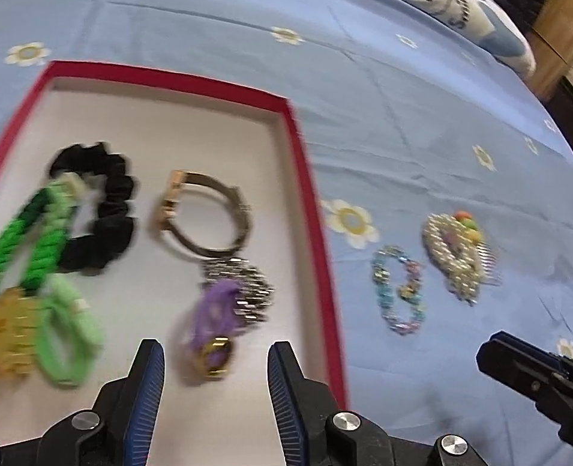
### Can you tell me whether the spot at pixel column 396, row 209 or the spot at pixel column 182, row 403 is closer to the camera? Tell me briefly.
It looks like the spot at pixel column 182, row 403 is nearer.

### How much farther from the camera is the spot at pixel column 302, row 20 than the spot at pixel column 92, row 200? Tell me briefly.
It's 0.293 metres deeper.

### If you measured straight from the spot at pixel column 302, row 20 to the spot at pixel column 182, row 403 with a ruler, what would you get? Tell me briefly.
It comes to 0.537 metres.

### Is the spot at pixel column 32, row 37 nearer to the camera than the spot at pixel column 185, row 202, or the other way round? Tell me briefly.
The spot at pixel column 185, row 202 is nearer the lens.

### Guess how far the spot at pixel column 423, row 289 is from the lens. Tell me briefly.
Around 0.287 metres.

### How far is the spot at pixel column 92, row 200 from the spot at pixel column 185, row 202? Tell me briefly.
roughly 0.062 metres

### Measure the spot at pixel column 32, row 37 to the spot at pixel column 423, row 289, straight line. Tell me briefly.
0.445 metres or so.

